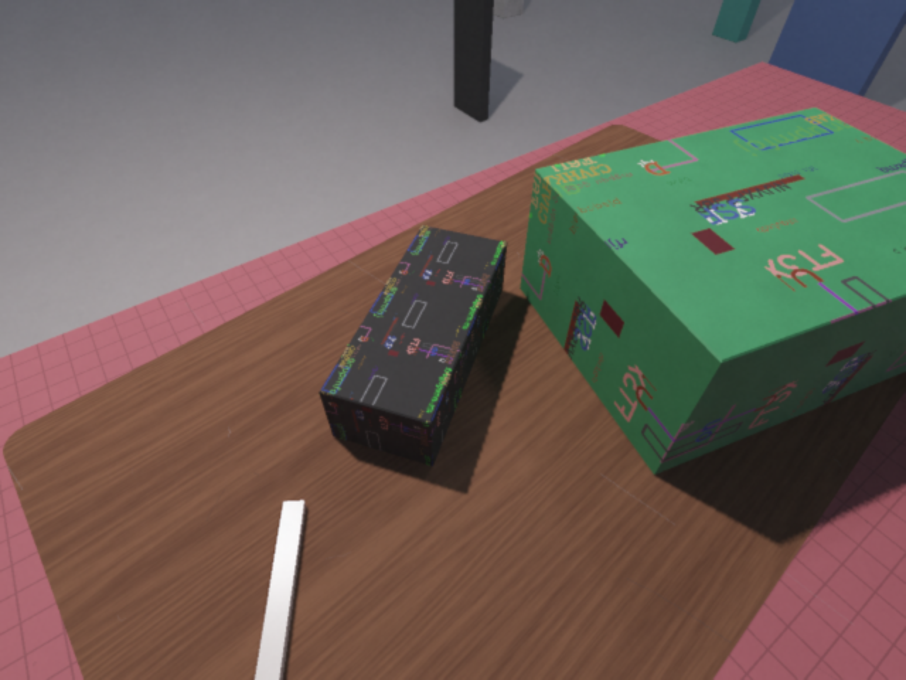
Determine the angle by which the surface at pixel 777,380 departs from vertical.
0 degrees
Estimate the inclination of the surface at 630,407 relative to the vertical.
0 degrees
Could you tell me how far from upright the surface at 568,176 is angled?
90 degrees
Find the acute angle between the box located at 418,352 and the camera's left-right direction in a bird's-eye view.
72 degrees
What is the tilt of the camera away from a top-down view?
42 degrees
